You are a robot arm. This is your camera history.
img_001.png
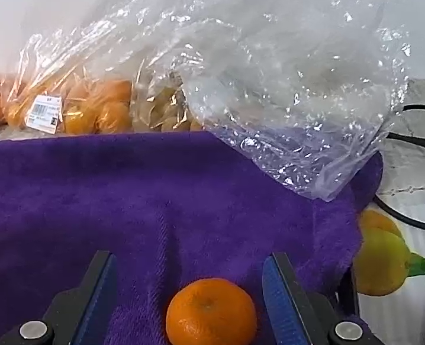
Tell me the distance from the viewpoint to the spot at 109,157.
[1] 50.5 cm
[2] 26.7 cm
2
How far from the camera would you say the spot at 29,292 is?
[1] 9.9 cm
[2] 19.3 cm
2
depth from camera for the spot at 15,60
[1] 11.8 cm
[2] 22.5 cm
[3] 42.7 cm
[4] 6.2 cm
3
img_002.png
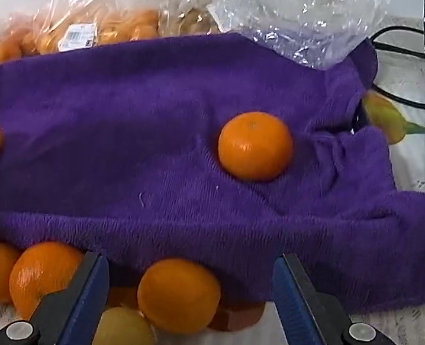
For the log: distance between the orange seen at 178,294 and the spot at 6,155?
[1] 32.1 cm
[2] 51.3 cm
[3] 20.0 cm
3
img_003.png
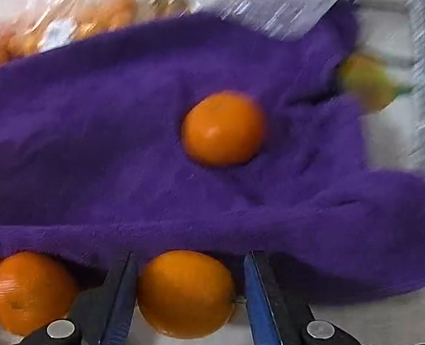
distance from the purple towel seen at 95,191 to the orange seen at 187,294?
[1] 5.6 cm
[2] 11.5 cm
2
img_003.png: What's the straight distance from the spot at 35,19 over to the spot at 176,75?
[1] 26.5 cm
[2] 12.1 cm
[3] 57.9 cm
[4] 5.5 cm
1
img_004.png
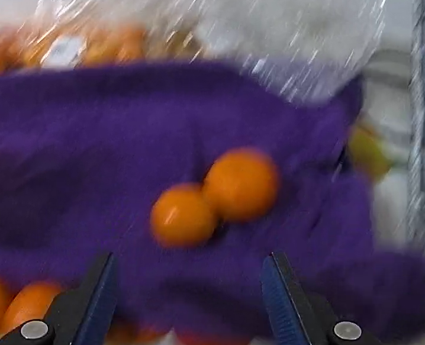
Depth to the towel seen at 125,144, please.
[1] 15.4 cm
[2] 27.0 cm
2
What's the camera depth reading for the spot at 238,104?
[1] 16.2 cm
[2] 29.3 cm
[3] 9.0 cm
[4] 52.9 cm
2
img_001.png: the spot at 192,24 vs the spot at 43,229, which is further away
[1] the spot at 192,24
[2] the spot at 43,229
1
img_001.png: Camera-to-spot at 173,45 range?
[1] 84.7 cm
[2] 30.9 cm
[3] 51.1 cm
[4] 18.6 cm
2
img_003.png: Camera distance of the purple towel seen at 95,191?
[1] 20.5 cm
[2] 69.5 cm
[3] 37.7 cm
1
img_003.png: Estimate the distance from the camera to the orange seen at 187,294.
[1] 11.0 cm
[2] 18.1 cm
1
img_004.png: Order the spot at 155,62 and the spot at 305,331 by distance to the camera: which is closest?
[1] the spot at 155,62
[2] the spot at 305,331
2
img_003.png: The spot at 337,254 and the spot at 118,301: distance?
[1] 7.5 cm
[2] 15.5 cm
1
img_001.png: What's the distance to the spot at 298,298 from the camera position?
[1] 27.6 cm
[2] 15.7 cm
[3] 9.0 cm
3
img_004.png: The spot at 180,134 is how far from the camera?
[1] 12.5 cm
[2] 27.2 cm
2
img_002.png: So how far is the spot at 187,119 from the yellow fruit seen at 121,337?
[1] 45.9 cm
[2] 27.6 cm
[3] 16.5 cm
3
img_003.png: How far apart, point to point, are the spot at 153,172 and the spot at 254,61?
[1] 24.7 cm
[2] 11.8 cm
2
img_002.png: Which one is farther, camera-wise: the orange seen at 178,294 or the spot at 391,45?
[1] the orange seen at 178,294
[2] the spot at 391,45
2
